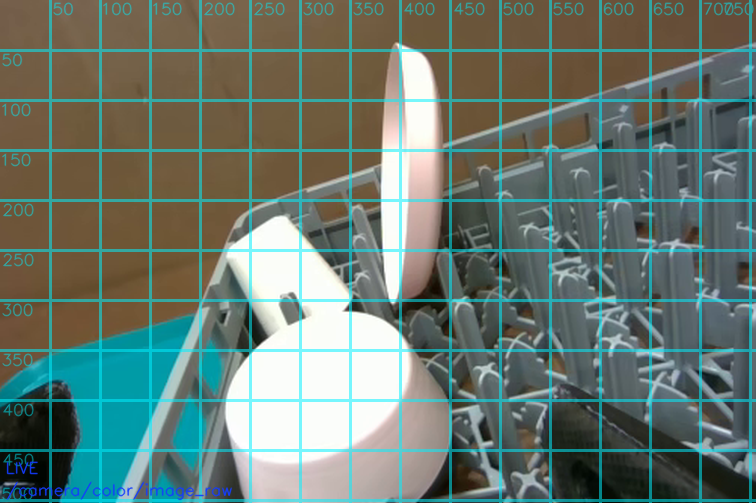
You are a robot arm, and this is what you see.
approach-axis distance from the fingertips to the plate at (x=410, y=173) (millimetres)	188
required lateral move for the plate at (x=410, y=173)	right
